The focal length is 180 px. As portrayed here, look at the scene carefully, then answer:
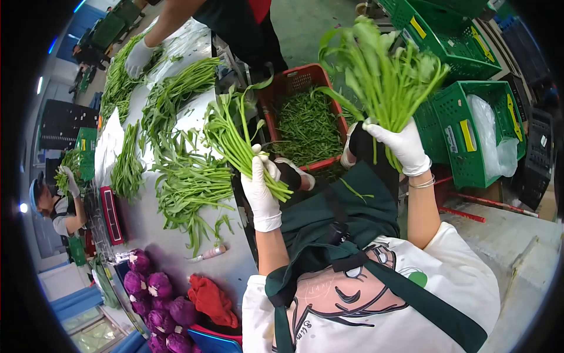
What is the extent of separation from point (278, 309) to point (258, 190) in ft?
0.66

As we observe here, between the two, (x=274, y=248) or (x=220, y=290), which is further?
(x=220, y=290)

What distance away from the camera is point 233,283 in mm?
452

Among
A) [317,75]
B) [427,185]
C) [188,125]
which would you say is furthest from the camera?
[317,75]

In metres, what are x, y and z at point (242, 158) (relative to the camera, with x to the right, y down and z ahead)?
(-0.092, -0.037, 0.304)

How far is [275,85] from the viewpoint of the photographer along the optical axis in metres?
1.04

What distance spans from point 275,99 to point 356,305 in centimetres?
115.4

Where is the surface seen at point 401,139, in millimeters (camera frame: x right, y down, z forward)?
(163, -61, 237)

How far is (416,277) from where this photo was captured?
170 millimetres

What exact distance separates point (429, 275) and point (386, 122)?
0.23m

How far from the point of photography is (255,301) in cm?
28.3

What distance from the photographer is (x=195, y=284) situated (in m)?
0.44

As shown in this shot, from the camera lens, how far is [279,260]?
0.34 meters

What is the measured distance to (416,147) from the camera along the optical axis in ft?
0.77

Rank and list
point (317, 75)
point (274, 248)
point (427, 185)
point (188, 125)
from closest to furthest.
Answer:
1. point (427, 185)
2. point (274, 248)
3. point (188, 125)
4. point (317, 75)

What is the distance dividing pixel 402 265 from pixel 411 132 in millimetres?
198

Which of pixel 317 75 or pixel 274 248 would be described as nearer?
pixel 274 248

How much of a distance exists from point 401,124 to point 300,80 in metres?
1.01

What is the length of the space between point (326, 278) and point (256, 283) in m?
0.17

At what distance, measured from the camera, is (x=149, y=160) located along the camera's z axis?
492 mm

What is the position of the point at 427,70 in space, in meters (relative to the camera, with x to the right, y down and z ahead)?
(0.202, -0.166, 0.181)

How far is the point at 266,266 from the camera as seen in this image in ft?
1.10

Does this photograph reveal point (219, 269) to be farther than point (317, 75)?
No
